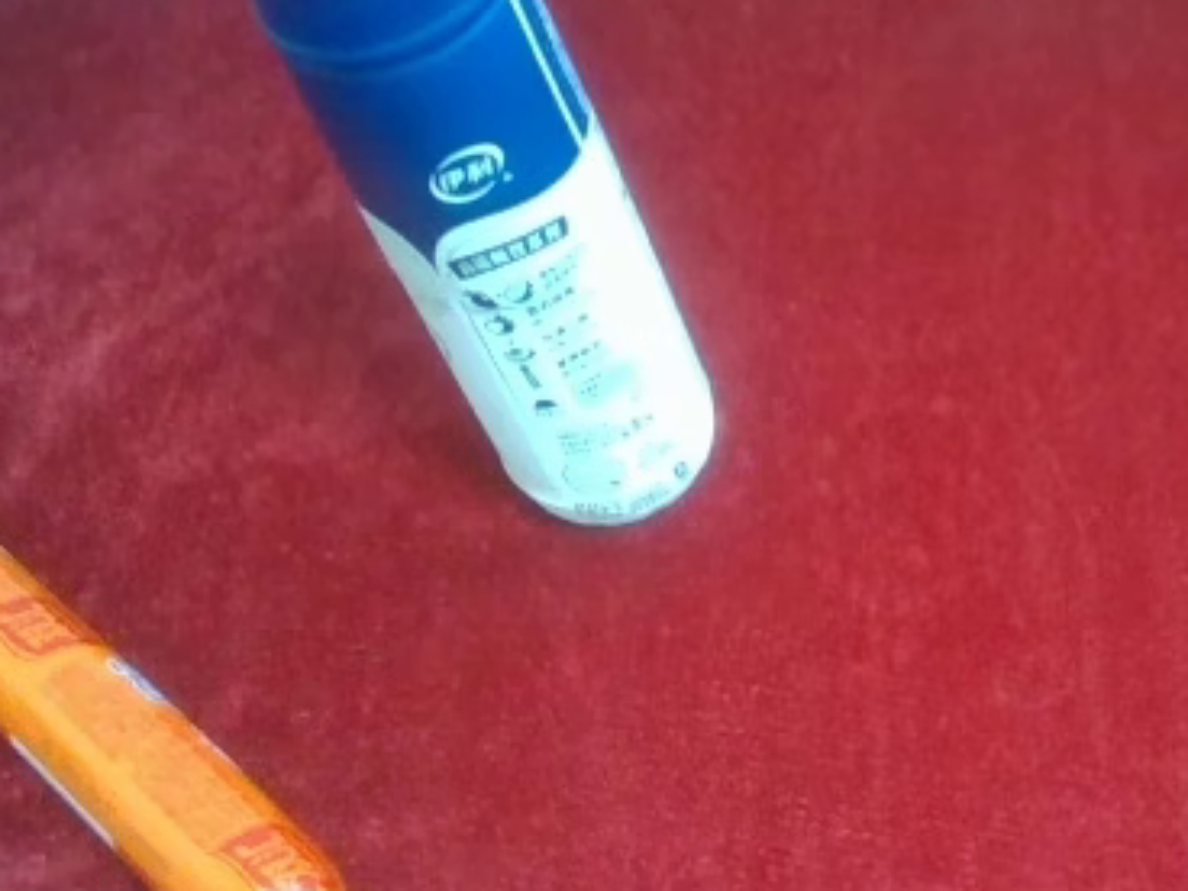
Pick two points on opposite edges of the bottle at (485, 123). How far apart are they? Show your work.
True size ≈ 4.6 cm
Edge pixels: (360, 196), (572, 73)
Size in the image = √((572 - 360)² + (196 - 73)²) = 245 px
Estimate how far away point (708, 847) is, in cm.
41.6
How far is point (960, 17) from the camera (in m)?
0.532
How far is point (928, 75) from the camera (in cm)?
52.2
